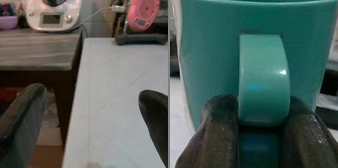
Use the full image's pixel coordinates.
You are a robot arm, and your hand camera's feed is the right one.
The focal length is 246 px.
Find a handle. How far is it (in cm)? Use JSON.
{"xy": [263, 86], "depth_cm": 7.5}
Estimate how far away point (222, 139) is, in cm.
6.7
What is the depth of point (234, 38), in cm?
9.7
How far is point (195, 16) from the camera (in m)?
0.104
